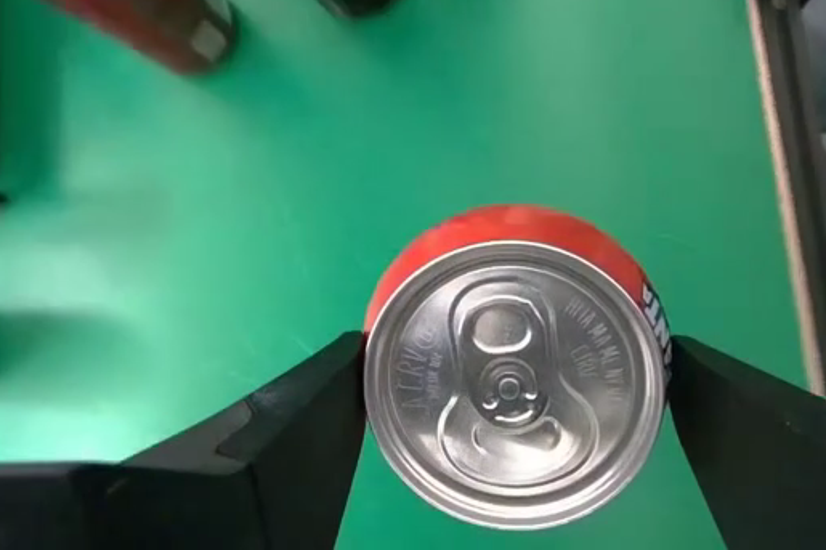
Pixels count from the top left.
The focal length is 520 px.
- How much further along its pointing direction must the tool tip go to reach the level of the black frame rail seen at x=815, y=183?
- 16.9 cm
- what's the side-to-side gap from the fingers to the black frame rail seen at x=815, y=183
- right 16.8 cm
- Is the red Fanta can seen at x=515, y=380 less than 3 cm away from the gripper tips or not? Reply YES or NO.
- YES
